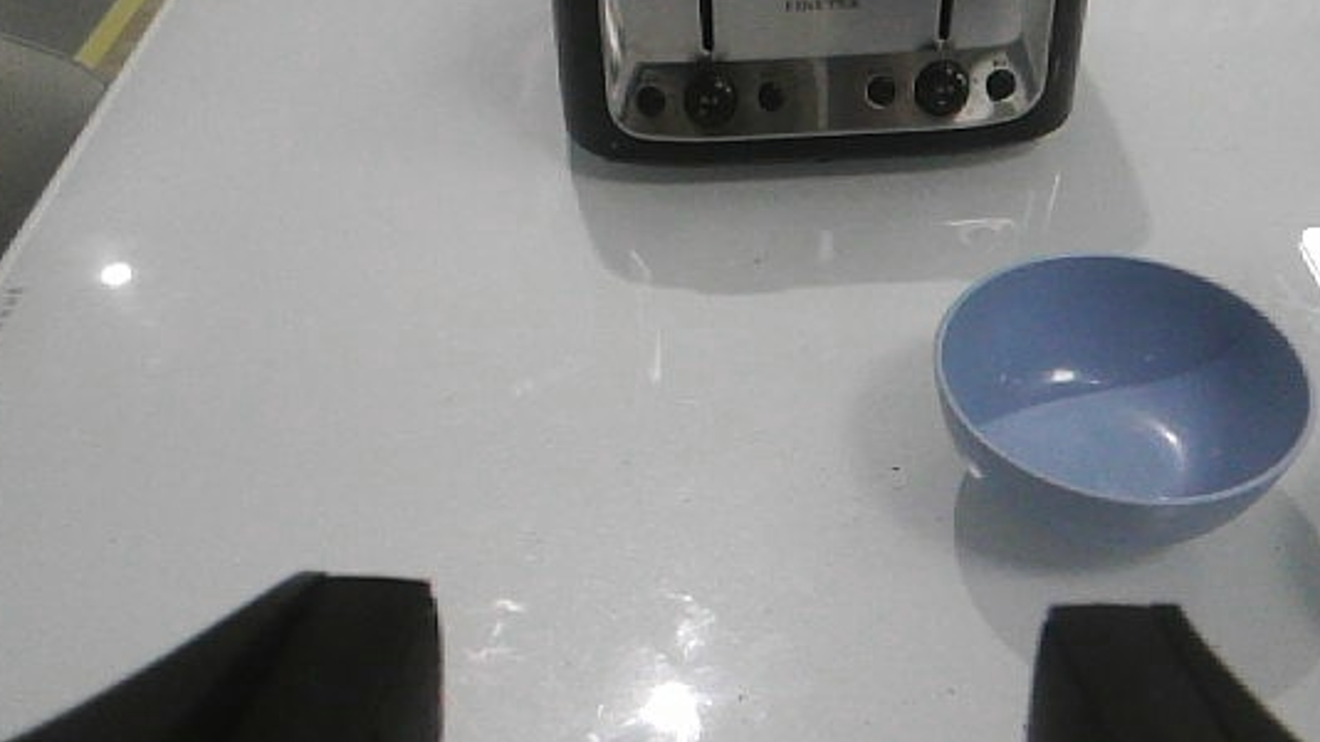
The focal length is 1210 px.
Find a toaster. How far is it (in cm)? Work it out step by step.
Position in the image: (757, 3)
Edges: (554, 8), (1083, 8)
Span in pixels = 1083 − 554 = 529 px
Actual span ≈ 25.9 cm
Depth = focal length × actual span ÷ span in pixels = 1210 × 25.9 ÷ 529 = 59.2 cm
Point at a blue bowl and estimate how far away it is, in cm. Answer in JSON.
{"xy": [1118, 392], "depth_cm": 50.4}
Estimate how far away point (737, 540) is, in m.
0.468
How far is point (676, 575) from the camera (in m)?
0.456
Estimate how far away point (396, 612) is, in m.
0.103
